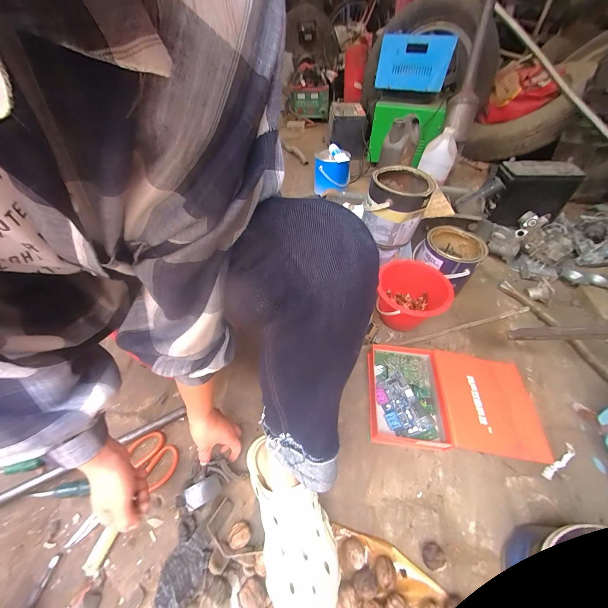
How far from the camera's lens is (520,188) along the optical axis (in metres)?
1.03

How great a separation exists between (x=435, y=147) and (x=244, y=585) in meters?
1.24

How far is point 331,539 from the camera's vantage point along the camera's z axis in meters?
0.41

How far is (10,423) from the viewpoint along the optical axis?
0.26 metres

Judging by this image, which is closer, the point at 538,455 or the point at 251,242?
the point at 251,242

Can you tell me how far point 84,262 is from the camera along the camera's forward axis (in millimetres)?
217

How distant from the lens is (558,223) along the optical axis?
3.086ft

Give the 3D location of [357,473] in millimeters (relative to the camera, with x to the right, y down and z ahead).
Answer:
(106, 336, 515)

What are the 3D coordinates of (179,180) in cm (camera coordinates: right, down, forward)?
(-8.4, -8.4, 17.7)

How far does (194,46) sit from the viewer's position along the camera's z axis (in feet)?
0.41

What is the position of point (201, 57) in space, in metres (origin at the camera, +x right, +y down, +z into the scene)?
(-0.051, -0.123, 0.129)

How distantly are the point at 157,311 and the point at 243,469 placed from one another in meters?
0.40

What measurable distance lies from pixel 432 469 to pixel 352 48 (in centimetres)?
186.0

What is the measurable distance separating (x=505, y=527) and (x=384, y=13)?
2.47 metres

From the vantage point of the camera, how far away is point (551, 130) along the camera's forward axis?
1025mm

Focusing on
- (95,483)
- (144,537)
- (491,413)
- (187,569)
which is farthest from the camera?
(491,413)

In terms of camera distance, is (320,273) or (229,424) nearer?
(320,273)

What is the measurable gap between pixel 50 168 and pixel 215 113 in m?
0.10

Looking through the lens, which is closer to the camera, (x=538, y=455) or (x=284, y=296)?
(x=284, y=296)

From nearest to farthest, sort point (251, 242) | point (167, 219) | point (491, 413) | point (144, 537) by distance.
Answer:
1. point (167, 219)
2. point (251, 242)
3. point (144, 537)
4. point (491, 413)

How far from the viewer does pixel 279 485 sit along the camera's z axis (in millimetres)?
410

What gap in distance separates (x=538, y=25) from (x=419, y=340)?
1914 millimetres

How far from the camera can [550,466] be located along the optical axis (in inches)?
20.18
